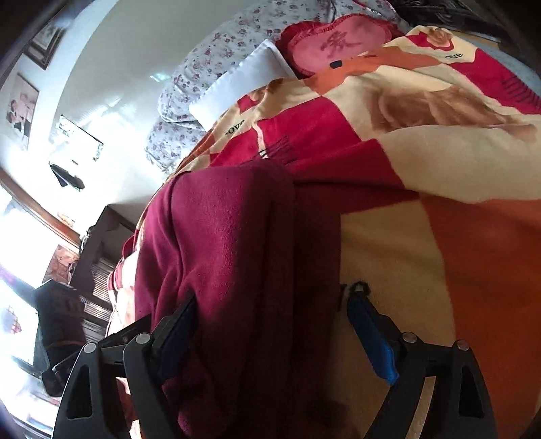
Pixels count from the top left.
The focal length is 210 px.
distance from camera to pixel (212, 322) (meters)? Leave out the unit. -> 0.093
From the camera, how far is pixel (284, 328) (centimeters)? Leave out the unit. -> 10.3
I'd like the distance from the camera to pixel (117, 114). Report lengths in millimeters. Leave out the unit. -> 876
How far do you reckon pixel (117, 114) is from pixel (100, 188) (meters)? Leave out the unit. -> 0.706
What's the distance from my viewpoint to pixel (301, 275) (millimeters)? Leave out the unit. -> 118
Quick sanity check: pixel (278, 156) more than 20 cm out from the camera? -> yes
